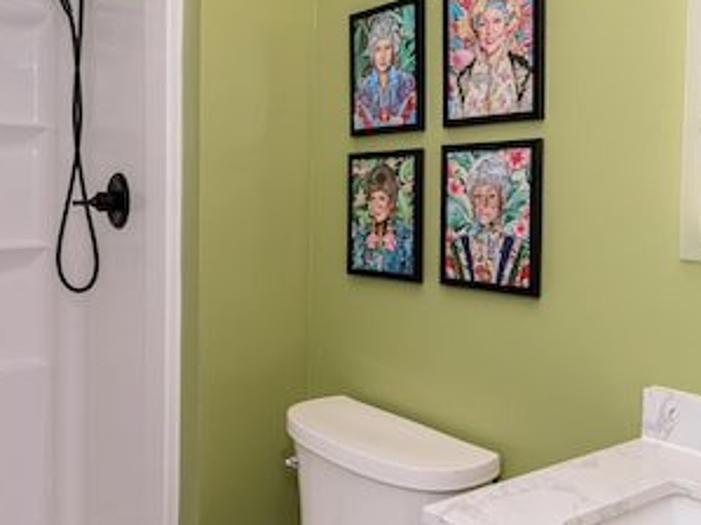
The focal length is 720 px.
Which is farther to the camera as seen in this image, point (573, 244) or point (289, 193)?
point (289, 193)

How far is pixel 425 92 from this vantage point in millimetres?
1477

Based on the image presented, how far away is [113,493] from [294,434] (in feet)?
2.60

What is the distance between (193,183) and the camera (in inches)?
63.2

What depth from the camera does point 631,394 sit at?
1.21 meters

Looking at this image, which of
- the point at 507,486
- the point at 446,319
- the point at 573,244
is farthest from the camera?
the point at 446,319

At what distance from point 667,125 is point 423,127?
19.2 inches

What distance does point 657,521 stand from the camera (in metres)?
1.04

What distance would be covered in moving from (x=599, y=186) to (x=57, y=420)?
6.17 feet

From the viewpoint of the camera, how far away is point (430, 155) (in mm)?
1483

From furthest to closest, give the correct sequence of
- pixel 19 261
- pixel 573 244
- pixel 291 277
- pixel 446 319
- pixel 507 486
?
pixel 19 261 → pixel 291 277 → pixel 446 319 → pixel 573 244 → pixel 507 486

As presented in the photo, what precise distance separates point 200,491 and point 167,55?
1.00 meters

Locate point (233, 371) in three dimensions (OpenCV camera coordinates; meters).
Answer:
(-0.27, 0.25, 1.68)

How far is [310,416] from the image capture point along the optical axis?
1528 millimetres

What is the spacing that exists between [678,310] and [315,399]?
85cm

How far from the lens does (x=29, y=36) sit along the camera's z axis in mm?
2244

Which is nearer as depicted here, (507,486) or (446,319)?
(507,486)

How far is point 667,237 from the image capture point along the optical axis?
3.77 ft

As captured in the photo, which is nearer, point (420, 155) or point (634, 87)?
point (634, 87)

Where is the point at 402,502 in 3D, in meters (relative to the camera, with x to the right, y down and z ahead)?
(0.08, 0.42, 1.31)

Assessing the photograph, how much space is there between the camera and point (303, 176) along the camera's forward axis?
5.81 feet

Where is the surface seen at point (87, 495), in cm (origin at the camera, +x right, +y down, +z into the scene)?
(-80, 70, 219)

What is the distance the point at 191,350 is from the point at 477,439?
66 centimetres
